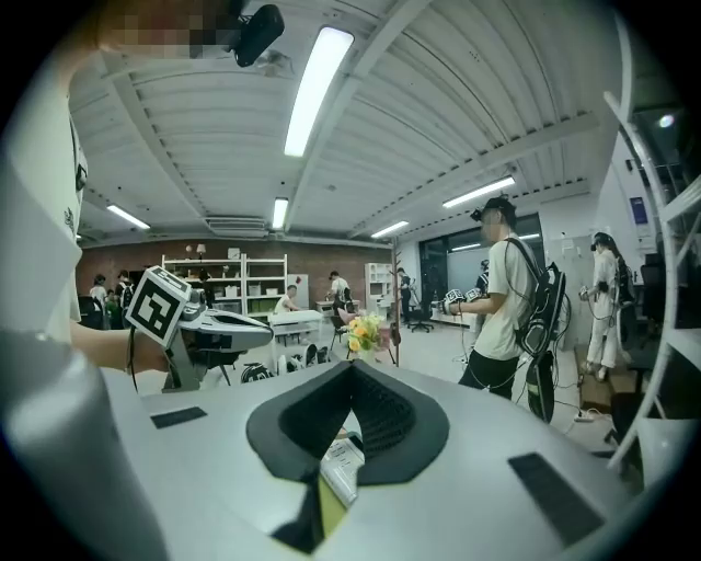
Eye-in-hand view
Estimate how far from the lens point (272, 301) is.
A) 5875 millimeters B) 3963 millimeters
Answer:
B) 3963 millimeters
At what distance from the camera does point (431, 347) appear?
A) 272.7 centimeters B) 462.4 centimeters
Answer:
A) 272.7 centimeters
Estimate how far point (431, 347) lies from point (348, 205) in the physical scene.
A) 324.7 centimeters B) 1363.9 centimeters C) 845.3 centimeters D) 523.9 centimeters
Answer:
A) 324.7 centimeters
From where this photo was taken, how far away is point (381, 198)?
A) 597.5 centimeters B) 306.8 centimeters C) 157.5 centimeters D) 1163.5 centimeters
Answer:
B) 306.8 centimeters
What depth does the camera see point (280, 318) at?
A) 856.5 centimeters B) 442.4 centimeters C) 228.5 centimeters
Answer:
C) 228.5 centimeters
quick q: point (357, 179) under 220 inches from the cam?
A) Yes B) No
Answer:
A) Yes
